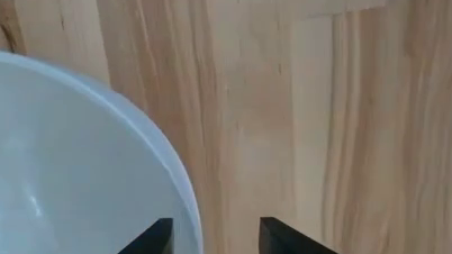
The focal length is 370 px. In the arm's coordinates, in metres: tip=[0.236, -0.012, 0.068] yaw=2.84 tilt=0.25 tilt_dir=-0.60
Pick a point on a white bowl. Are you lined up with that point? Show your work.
White bowl: at (11, 171)
Spot straight below the gripper: (245, 160)
Gap right in the image ≈ -0.117 m
Gap up in the image ≈ -0.006 m
Image right, in the arm's axes = (cos(yaw), sin(yaw)) = (cos(2.84), sin(2.84)) = (-0.955, 0.297)
Image up, in the arm's axes = (-sin(yaw), cos(yaw)) = (-0.297, -0.955)
Move = gap right * image right + gap up * image up = -0.117 * (-0.955, 0.297) + (-0.006) * (-0.297, -0.955) = (0.114, -0.029) m
Goal = tip + move = (0.236, -0.012) + (0.114, -0.029) = (0.350, -0.041) m
Length of the move = sqrt(0.114^2 + (-0.029)^2) = 0.118 m
Lined up (within 0.02 m)? 0.118 >= 0.02, so no
